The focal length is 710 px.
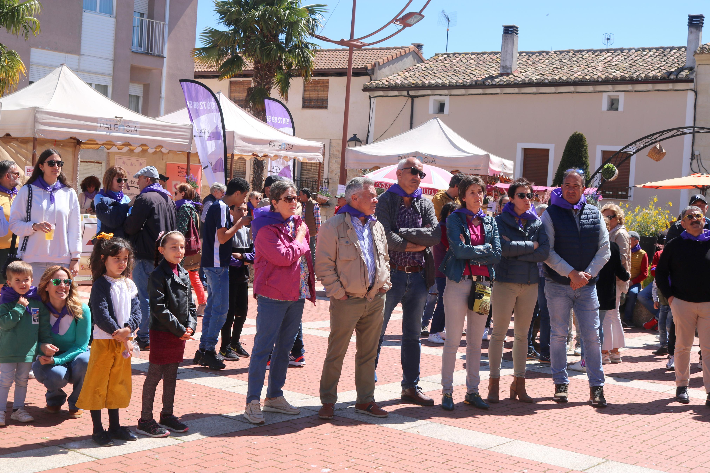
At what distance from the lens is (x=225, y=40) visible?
2558cm

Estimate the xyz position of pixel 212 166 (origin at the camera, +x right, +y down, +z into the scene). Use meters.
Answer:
(-2.88, -1.42, 14.38)

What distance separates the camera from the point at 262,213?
5676mm

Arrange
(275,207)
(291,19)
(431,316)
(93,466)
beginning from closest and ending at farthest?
(93,466) → (275,207) → (431,316) → (291,19)

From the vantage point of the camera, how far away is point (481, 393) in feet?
22.9

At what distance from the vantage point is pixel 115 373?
190 inches

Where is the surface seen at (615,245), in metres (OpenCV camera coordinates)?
(3.05, 0.10, 8.31)

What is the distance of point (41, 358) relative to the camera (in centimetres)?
529

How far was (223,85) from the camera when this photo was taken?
1511 inches

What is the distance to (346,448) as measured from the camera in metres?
4.97

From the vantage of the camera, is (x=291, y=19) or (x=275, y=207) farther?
(x=291, y=19)

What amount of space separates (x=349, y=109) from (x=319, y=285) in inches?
772

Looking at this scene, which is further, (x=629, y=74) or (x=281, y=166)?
(x=629, y=74)

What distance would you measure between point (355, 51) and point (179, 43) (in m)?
12.7

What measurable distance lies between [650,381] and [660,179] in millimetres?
22564

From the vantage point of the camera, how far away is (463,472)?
4.57 m

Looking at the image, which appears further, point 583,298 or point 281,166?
point 281,166

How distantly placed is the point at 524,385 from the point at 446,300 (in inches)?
54.5

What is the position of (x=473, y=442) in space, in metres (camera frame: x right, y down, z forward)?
(0.88, 1.52, 5.25)

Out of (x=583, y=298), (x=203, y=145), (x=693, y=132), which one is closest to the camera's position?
(x=583, y=298)

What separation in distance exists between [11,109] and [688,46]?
84.3 ft

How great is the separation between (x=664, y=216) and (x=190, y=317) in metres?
14.5

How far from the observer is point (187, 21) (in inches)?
1081
